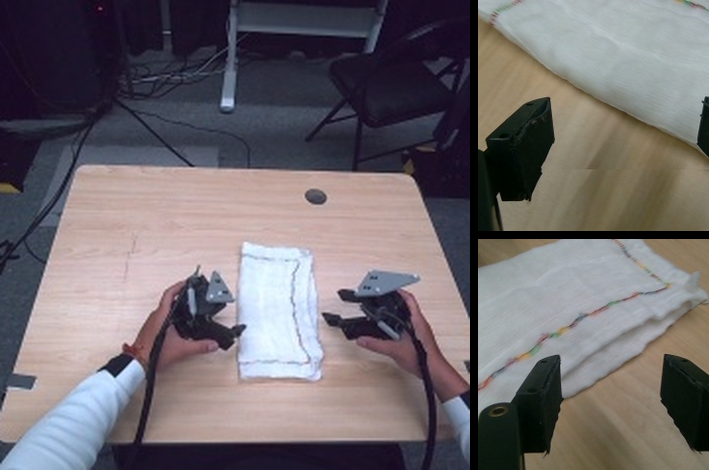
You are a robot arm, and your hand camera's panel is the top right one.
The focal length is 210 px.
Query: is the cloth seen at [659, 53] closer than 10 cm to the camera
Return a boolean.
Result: false
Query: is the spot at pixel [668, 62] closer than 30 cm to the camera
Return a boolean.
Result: true
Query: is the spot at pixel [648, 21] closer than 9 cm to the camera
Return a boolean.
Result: false
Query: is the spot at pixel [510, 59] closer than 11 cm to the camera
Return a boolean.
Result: false
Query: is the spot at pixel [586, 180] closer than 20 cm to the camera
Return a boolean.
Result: true
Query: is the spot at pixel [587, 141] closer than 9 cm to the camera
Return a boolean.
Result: false
